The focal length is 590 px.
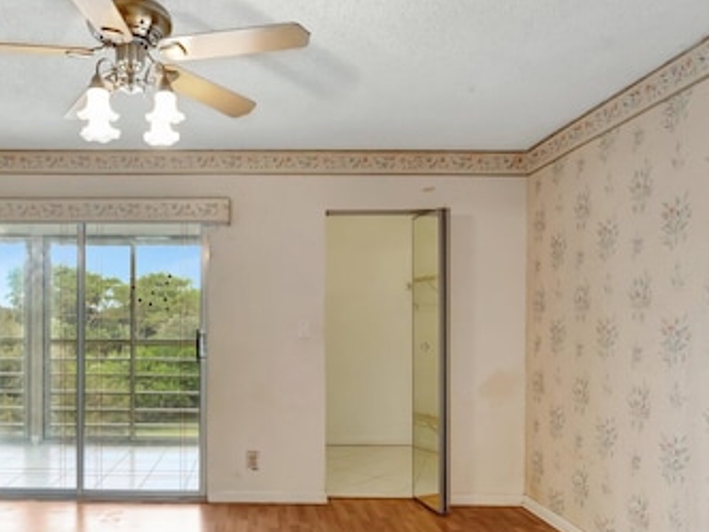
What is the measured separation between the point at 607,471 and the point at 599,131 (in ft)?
6.10

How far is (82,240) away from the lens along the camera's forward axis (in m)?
3.97

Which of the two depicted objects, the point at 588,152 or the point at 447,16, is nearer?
the point at 447,16

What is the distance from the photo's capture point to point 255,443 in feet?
13.1

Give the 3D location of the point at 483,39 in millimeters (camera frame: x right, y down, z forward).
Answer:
(502, -929, 2741)

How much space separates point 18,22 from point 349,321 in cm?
457

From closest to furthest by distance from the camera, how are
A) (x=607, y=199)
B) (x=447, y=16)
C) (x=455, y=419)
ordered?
(x=447, y=16) → (x=607, y=199) → (x=455, y=419)

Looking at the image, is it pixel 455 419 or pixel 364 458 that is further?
pixel 364 458

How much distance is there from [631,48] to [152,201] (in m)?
2.80

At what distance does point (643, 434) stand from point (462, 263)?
167 cm

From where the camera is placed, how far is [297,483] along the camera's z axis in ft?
13.2

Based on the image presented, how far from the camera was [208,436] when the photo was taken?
3.96m

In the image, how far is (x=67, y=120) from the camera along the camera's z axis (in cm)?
338

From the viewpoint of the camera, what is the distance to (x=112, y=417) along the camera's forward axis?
390 cm

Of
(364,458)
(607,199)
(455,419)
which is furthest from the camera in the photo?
(364,458)

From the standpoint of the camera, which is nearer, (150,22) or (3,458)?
(150,22)

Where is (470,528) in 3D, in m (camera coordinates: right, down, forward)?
(0.70, 1.66, 3.71)

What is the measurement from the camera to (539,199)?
435 centimetres

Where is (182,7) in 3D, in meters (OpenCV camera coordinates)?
(-0.67, -0.97, 2.26)

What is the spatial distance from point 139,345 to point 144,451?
30.7 inches

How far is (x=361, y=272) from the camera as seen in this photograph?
21.1 ft

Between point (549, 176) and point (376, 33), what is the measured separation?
2.02m

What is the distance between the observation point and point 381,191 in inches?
172
